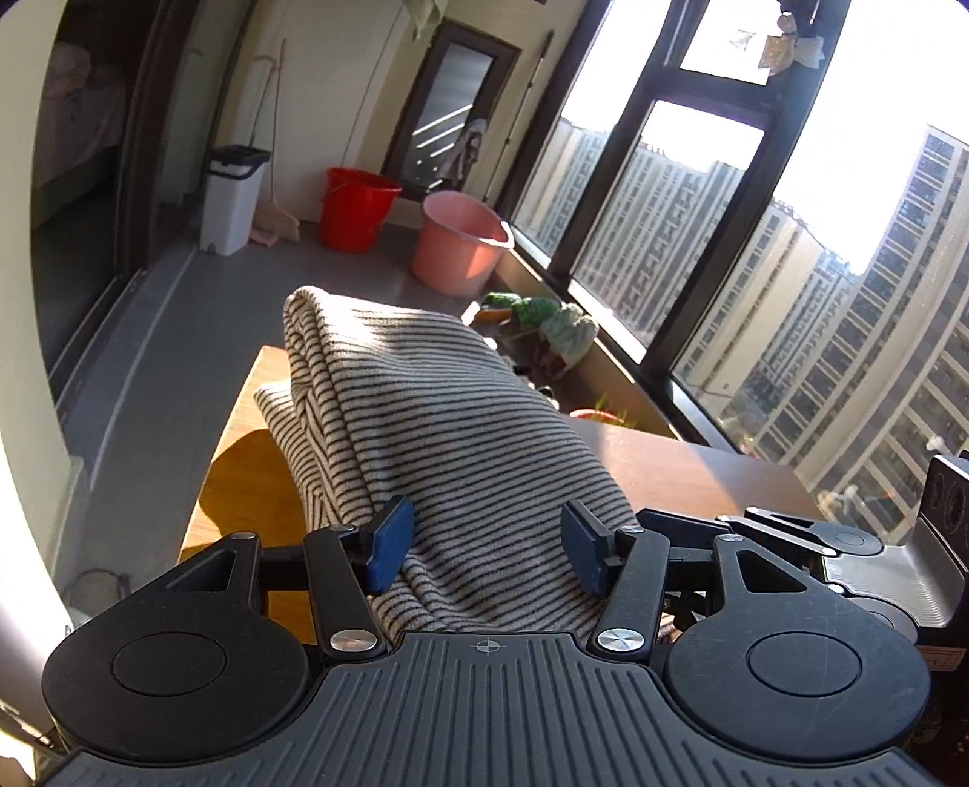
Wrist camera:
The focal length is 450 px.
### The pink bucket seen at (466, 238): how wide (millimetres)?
Approx. 366 millimetres.

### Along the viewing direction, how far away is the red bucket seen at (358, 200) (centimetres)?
Approx. 173.1 centimetres.

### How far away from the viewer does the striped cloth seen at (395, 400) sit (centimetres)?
Approx. 16.7 centimetres.

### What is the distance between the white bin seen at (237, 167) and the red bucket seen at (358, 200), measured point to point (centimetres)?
Approx. 57.4 centimetres.

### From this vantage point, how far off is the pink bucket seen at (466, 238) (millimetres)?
Approx. 1731 millimetres.

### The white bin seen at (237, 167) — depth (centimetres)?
Approx. 127.1 centimetres.

